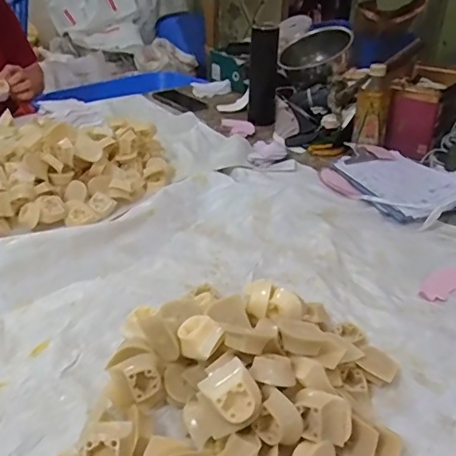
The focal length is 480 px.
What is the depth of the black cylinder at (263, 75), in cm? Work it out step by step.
Endpoints: (265, 25), (260, 126)
Physical size ≈ 23.4 cm
Size in pixels = sqrt((265 - 260)^2 + (126 - 25)^2) = 101 px
Depth = focal length * physical size / size in pixels = 480 * 23.4 / 101 = 111.2 cm
